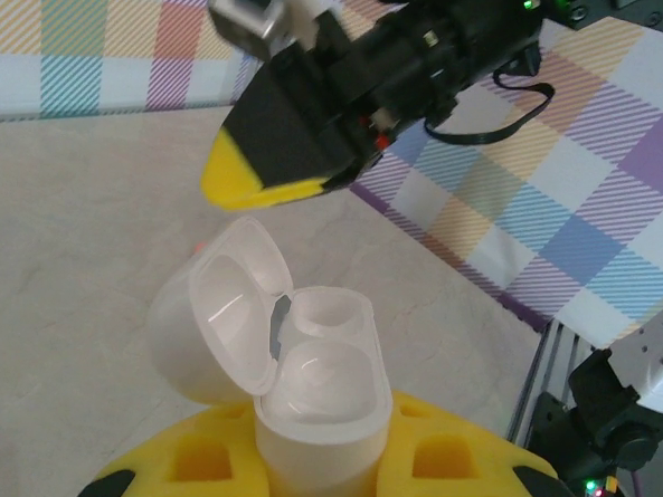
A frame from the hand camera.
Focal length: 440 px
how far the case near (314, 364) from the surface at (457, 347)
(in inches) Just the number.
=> 22
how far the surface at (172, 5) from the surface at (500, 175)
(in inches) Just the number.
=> 23
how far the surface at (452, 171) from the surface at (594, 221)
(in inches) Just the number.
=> 9
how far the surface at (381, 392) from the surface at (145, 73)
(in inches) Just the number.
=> 31
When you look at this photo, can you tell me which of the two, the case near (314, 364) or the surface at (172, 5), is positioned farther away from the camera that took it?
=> surface at (172, 5)
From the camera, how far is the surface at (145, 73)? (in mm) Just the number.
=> 708
